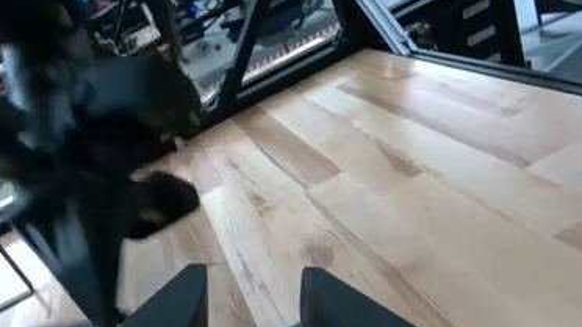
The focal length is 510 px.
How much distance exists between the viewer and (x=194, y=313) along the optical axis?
0.257ft

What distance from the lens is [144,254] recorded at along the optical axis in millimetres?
499

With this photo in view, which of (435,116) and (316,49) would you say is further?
(316,49)

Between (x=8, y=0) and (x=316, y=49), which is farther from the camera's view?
(x=316, y=49)

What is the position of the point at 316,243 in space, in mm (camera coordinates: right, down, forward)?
(19, 62, 397)

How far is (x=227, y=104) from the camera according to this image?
0.790 meters

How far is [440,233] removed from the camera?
0.355 metres

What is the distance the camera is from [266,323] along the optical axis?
0.338m

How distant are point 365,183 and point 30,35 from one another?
286mm

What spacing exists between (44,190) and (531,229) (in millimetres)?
285

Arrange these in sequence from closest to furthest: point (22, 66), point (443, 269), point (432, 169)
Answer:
1. point (22, 66)
2. point (443, 269)
3. point (432, 169)

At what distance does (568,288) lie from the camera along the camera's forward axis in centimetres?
28.1

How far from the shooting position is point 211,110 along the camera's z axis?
77.9cm

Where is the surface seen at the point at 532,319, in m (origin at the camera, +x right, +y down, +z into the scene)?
(0.122, 0.080, 0.272)

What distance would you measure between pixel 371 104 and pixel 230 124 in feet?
0.767

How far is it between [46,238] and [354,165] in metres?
0.300

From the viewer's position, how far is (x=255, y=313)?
0.350 metres

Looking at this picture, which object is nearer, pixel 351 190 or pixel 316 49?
pixel 351 190

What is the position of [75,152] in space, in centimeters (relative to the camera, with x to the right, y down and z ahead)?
(-12.0, -0.7, 26.9)

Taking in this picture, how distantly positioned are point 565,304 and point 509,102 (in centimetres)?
24.4

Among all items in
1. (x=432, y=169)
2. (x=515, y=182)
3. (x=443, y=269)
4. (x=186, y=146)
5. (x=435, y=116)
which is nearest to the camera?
(x=443, y=269)

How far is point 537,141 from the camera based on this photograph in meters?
0.403

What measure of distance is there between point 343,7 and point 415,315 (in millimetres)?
604
